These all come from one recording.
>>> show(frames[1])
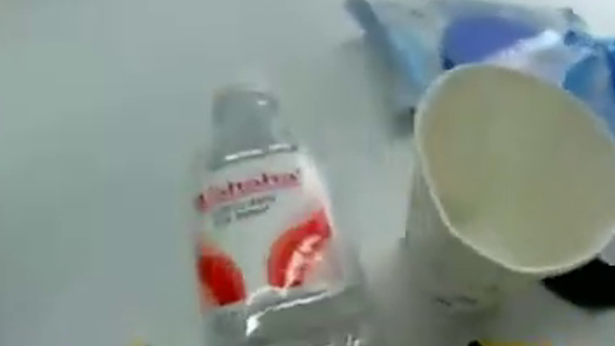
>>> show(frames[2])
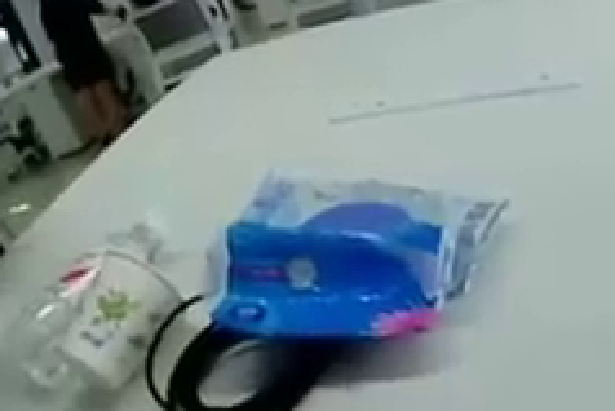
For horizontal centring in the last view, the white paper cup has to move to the right.
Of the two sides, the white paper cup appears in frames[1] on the right.
